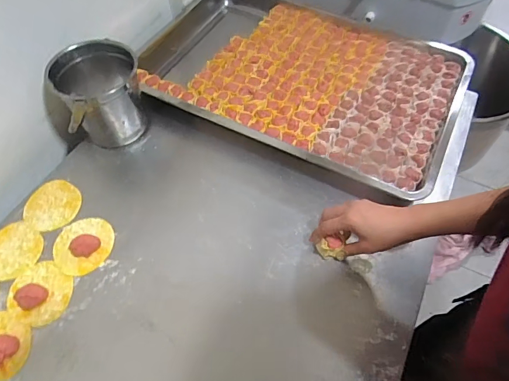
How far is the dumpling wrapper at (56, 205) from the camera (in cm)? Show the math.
Endpoints: (70, 183), (35, 229)
Actual span: about 9.1 cm
Span in pixels = sqrt((70 - 35)^2 + (229 - 183)^2) = 58 px
Focal length: about 390 px
Distance = focal length * actual span / span in pixels = 390 * 9.1 / 58 = 61.2 cm
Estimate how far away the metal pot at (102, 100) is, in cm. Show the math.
Endpoints: (102, 39), (102, 148)
Actual span: about 18.3 cm
Span in pixels = 148 - 39 = 109 px
Distance = focal length * actual span / span in pixels = 390 * 18.3 / 109 = 65.5 cm
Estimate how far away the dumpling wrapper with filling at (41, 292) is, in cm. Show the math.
Endpoints: (59, 268), (21, 320)
Actual span: about 8.7 cm
Span in pixels = sqrt((59 - 21)^2 + (320 - 268)^2) = 64 px
Distance = focal length * actual span / span in pixels = 390 * 8.7 / 64 = 53.0 cm
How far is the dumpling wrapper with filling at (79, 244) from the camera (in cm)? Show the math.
Endpoints: (53, 247), (113, 247)
Actual span: about 8.7 cm
Span in pixels = 113 - 53 = 60 px
Distance = focal length * actual span / span in pixels = 390 * 8.7 / 60 = 56.5 cm
